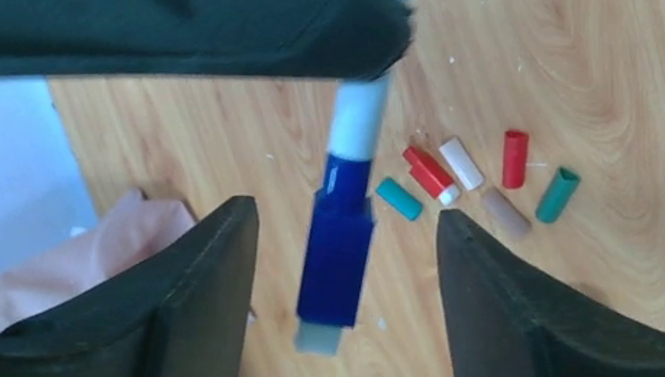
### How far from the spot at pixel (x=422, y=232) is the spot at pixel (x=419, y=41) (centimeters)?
The vector from the spot at pixel (x=419, y=41) to the spot at pixel (x=422, y=232) has a length of 12 cm.

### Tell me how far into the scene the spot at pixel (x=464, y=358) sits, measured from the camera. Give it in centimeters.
Judging by eye, the spot at pixel (x=464, y=358) is 11 cm from the camera.

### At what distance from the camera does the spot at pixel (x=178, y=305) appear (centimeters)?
From the viewpoint of this photo, the spot at pixel (x=178, y=305) is 9 cm away.

